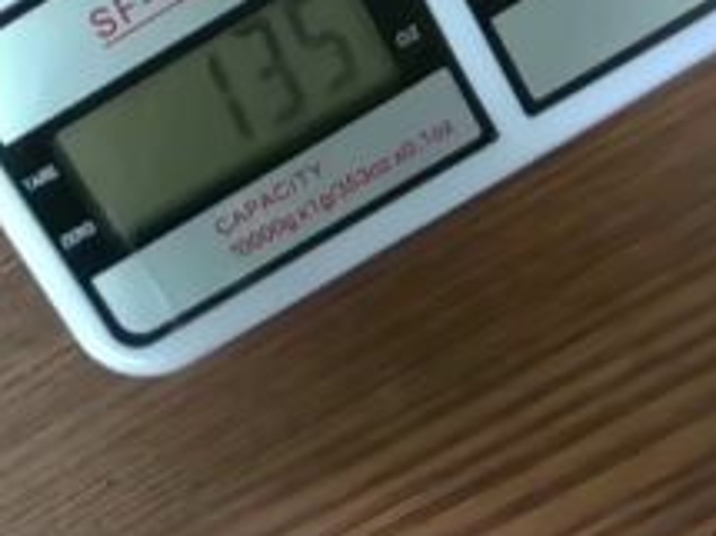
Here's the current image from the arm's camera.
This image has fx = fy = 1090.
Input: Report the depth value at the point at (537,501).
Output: 198 millimeters.
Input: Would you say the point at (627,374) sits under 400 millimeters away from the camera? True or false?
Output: True.
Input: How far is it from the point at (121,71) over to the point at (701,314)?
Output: 108 millimeters.
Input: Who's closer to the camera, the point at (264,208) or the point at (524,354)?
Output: The point at (264,208).
